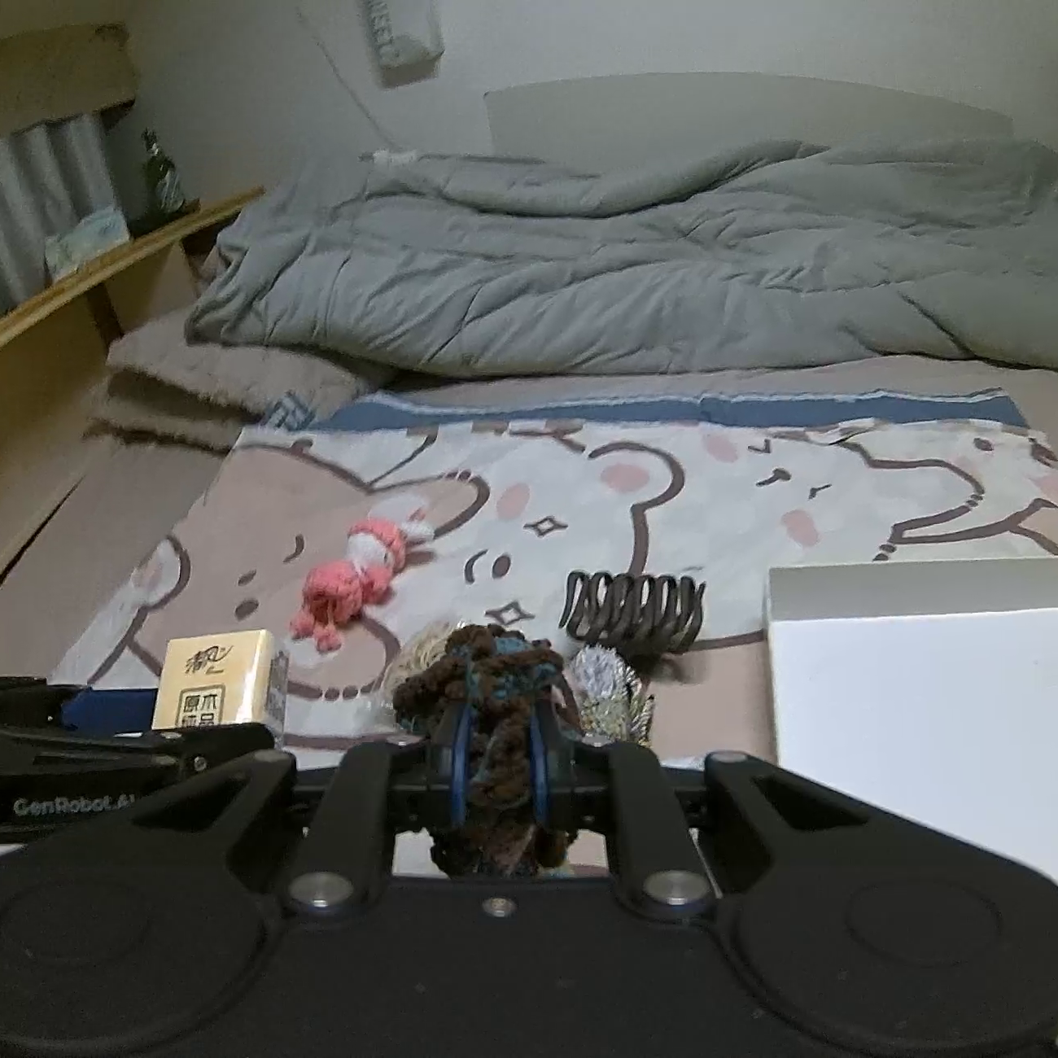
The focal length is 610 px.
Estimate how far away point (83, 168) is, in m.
0.91
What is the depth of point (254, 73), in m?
0.95
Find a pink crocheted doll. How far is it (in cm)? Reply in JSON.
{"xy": [334, 592], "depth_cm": 46.0}
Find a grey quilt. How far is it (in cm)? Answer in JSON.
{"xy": [764, 255], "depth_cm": 72.7}
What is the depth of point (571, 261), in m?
0.79
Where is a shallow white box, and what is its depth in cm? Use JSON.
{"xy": [968, 699], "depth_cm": 30.4}
